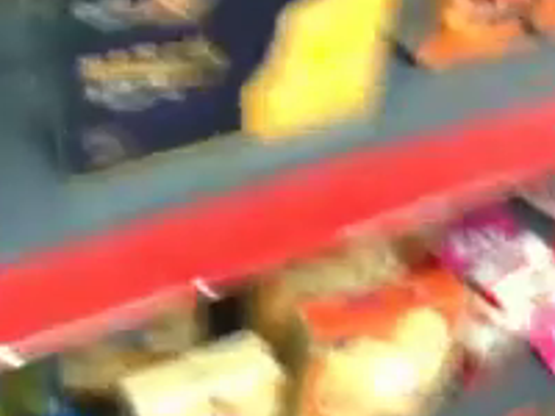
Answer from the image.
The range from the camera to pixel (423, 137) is 50.5 centimetres.
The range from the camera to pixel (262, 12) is 41.9 centimetres.
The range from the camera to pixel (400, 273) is 73.1 centimetres.
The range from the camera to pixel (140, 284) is 43.8 centimetres.
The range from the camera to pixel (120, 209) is 41.9 centimetres.
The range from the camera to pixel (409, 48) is 54.1 centimetres.
